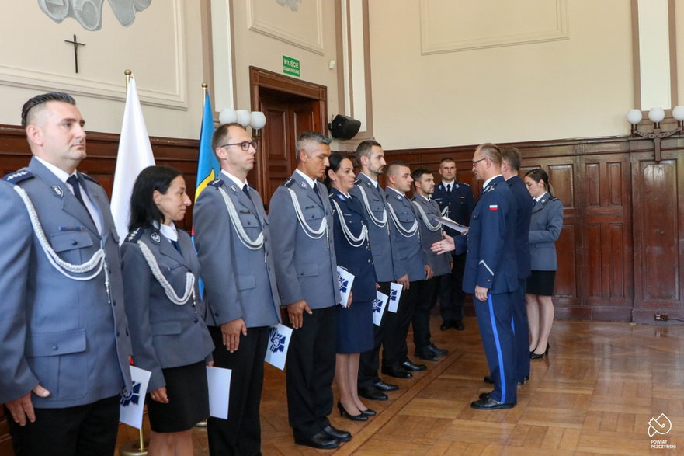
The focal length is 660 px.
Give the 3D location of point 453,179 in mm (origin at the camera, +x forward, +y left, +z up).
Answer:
(6512, -1110, 486)

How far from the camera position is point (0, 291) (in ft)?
5.55

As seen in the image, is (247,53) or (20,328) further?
(247,53)

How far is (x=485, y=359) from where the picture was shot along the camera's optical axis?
16.6 feet

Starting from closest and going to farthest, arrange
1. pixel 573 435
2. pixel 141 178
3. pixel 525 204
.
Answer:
pixel 141 178 → pixel 573 435 → pixel 525 204

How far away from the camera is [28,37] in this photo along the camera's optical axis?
3557mm

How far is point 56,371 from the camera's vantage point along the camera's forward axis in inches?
71.0

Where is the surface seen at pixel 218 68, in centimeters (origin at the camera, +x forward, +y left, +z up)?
(507, 95, 123)

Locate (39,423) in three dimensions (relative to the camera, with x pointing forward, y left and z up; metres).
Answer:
(1.81, 0.83, -0.54)

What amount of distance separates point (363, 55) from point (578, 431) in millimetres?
4878

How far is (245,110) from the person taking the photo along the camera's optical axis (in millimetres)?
5090

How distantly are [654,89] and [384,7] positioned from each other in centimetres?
294

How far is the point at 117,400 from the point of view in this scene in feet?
6.57

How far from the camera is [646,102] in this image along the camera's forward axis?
6324mm

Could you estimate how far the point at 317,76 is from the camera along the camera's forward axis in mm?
6500

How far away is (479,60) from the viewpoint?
697 centimetres

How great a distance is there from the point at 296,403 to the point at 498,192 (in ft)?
5.49

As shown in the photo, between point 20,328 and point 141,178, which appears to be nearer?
point 20,328

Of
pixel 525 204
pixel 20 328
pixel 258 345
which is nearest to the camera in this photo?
pixel 20 328

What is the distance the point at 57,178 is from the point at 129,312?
0.51m

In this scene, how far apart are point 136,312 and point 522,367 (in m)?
2.93

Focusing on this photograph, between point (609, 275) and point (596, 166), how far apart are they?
43.1 inches

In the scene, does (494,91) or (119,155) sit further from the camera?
(494,91)
